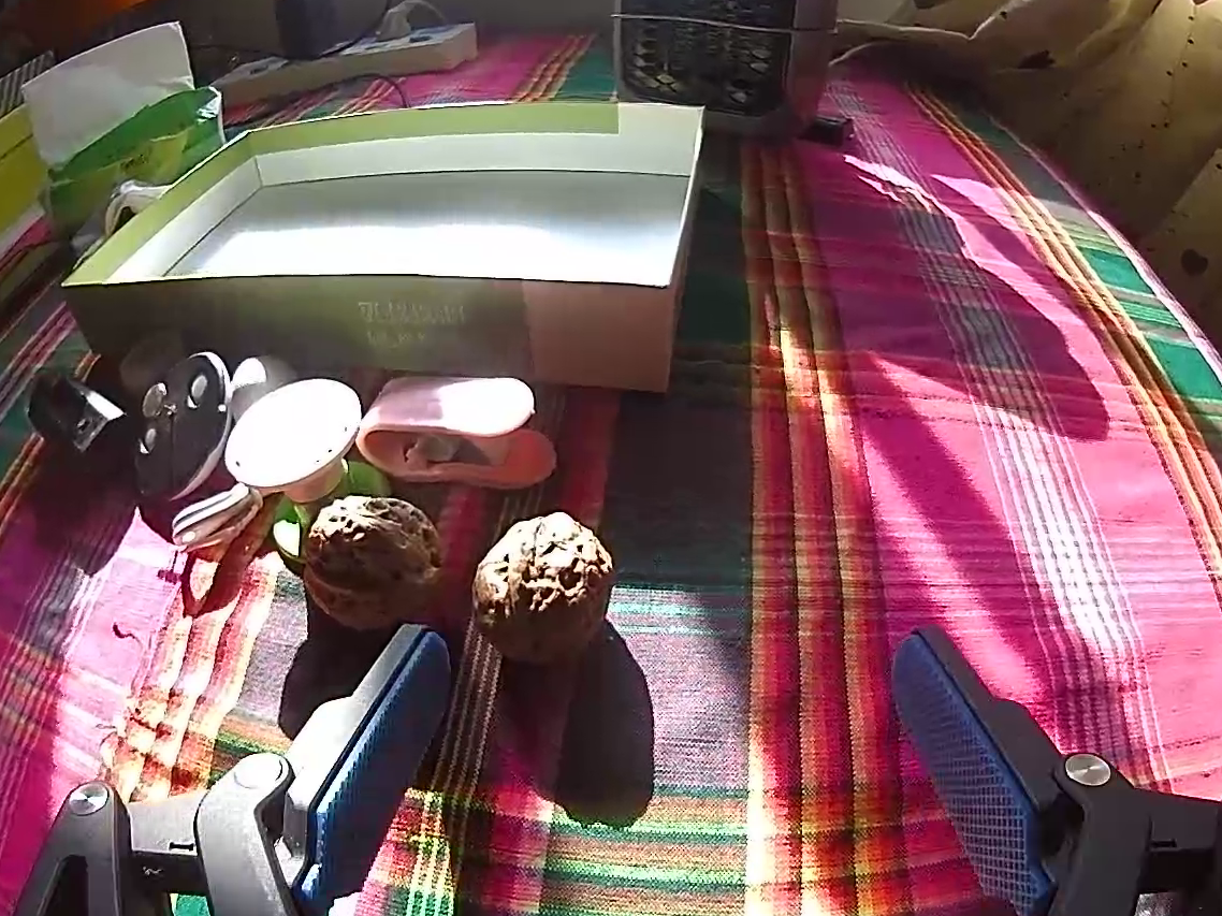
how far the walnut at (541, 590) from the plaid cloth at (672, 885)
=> about 2.4 in
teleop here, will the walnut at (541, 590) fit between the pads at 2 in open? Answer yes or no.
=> yes
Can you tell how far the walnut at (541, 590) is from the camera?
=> about 4.6 in
